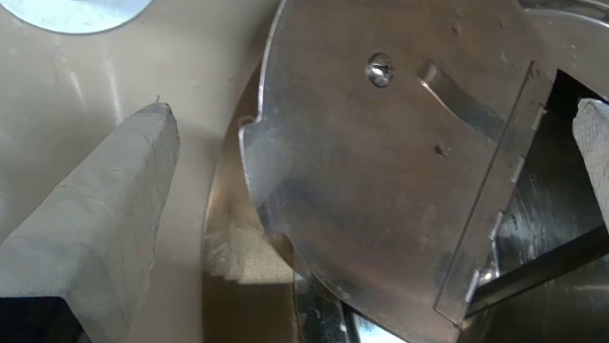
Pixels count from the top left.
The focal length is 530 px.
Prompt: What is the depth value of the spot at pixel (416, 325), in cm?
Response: The camera is 17.3cm from the spot at pixel (416, 325).

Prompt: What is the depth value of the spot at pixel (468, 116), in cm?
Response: The camera is 18.4cm from the spot at pixel (468, 116).

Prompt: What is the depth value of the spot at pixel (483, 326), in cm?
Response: The camera is 19.1cm from the spot at pixel (483, 326).

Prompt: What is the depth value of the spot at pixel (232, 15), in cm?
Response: The camera is 19.4cm from the spot at pixel (232, 15).

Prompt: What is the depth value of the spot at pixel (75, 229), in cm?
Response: The camera is 9.2cm from the spot at pixel (75, 229).

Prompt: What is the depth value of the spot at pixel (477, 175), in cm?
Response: The camera is 18.8cm from the spot at pixel (477, 175).

